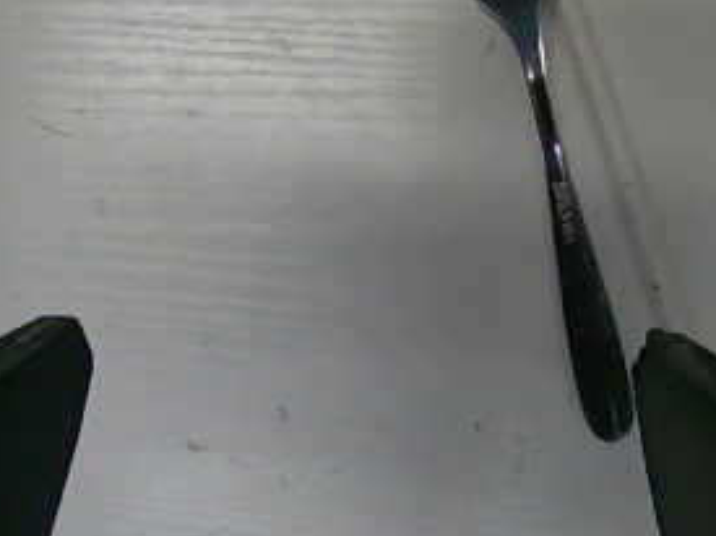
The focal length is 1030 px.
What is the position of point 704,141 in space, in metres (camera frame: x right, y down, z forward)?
(0.086, -0.032, 0.251)

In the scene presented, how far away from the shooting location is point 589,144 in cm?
25.4

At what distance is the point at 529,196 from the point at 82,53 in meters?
0.12

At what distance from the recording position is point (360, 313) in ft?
0.88

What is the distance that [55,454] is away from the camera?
0.469 feet

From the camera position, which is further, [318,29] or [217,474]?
[217,474]

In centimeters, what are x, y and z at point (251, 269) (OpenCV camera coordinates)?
(-2.8, 0.0, 27.0)

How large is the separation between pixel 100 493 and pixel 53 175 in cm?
8.8

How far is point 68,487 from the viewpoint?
28.8 cm

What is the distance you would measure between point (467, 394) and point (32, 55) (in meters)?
0.14

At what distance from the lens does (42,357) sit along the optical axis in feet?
0.45

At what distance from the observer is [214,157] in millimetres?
265

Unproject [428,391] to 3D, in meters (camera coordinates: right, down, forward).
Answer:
(0.019, 0.032, 0.271)

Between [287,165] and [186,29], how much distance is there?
4.3 cm

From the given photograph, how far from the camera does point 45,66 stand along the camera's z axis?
0.27 meters

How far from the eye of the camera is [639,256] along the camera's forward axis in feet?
0.85

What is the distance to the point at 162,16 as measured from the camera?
0.26 m

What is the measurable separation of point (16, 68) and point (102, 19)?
0.087 ft

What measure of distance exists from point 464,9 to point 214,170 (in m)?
0.08
